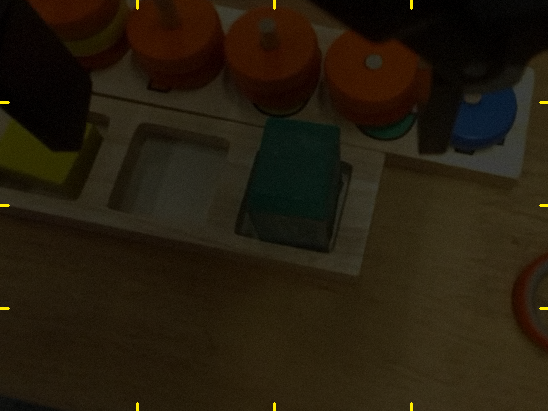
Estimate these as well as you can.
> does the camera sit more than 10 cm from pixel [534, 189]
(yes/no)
yes
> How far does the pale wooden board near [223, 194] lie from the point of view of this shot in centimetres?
Maybe 24.3 cm.
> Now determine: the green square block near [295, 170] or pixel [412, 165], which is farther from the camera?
The more distant is pixel [412, 165].
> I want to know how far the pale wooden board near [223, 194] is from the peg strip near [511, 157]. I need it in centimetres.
~11.4 cm
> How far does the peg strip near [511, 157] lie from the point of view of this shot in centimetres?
About 23.5 cm.
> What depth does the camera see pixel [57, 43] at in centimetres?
It's 15.6 cm away.
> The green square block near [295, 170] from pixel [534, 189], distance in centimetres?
About 10.4 cm apart.
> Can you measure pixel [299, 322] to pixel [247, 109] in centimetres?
Around 8.7 cm.
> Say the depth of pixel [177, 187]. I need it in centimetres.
Its depth is about 25.2 cm.
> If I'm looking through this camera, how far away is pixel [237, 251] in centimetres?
Approximately 23.4 cm.
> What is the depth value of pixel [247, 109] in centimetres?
Around 25.4 cm.
